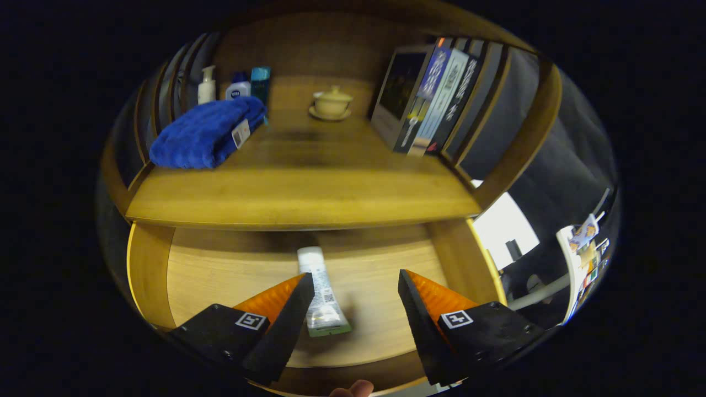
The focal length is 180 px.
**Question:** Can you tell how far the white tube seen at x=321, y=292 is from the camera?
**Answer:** 8.0 inches

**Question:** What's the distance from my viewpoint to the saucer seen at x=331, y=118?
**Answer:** 13.1 inches

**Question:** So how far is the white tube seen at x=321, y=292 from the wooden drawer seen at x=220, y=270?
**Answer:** 6.6 inches

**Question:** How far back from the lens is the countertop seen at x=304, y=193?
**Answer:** 7.9 inches

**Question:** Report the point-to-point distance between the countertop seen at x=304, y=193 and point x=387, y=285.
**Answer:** 7.6 inches

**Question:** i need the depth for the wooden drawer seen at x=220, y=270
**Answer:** 8.1 inches

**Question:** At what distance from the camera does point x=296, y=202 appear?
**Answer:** 7.5 inches

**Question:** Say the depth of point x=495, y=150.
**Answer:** 35.5 inches

